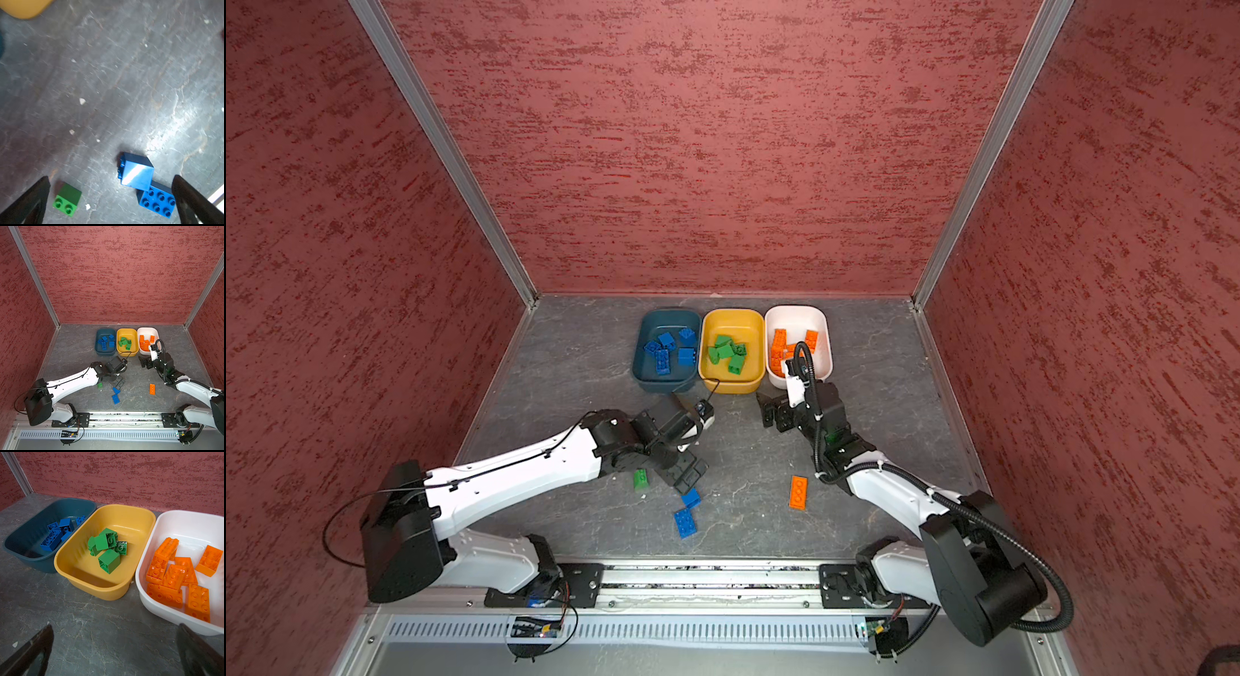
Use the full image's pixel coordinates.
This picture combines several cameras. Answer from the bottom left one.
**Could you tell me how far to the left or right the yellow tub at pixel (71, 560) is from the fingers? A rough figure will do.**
left by 9 centimeters

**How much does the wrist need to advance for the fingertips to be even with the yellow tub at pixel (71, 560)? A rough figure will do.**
20 centimeters

